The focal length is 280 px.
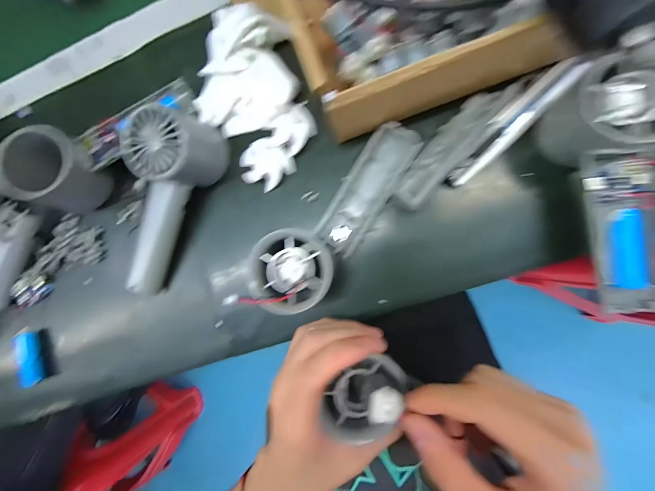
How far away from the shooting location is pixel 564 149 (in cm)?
20.4

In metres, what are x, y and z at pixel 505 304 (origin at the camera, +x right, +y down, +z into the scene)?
(0.698, 0.229, 1.099)

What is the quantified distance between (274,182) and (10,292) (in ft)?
0.94

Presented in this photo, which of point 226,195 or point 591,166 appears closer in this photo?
point 591,166

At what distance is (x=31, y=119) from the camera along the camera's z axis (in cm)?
29.4

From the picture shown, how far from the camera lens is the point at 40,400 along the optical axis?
0.913ft

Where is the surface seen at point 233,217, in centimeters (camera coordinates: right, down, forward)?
(-8.7, -2.6, 25.7)

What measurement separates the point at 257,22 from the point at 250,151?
9.9cm

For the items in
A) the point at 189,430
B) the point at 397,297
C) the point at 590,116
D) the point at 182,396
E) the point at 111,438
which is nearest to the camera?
the point at 590,116

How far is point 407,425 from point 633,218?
0.616 ft

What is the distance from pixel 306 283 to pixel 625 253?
0.677 feet

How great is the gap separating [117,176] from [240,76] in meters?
0.15

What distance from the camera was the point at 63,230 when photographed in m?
0.28

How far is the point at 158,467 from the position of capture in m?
0.95

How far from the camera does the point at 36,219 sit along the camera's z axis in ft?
0.88

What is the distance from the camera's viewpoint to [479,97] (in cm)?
21.8

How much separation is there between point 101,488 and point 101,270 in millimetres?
844

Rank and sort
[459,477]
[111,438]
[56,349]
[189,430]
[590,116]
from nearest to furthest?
[459,477] → [590,116] → [56,349] → [111,438] → [189,430]

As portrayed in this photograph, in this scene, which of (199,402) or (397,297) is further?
(199,402)

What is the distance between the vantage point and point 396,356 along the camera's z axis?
322 millimetres

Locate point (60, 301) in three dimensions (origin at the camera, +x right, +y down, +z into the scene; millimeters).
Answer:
(-272, 57, 286)

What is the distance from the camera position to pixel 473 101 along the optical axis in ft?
0.72

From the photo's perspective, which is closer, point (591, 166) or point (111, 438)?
point (591, 166)
